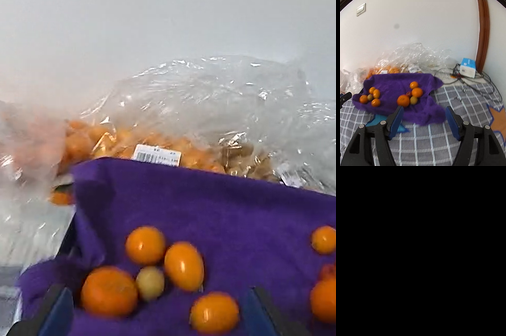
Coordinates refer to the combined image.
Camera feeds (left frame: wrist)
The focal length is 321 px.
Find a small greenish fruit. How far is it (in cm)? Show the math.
Location: (151, 283)
Endpoints: (144, 267), (157, 297)
Size in the image = sqrt((157 - 144)**2 + (297 - 267)**2) = 33 px
Actual size ~ 2.6 cm
Distance = focal length * actual size / size in the image = 321 * 2.6 / 33 = 25.3 cm
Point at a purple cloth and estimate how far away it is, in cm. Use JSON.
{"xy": [237, 211], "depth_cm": 35.7}
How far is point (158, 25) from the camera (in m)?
0.382
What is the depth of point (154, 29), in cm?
38.5
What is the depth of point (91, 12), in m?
0.363
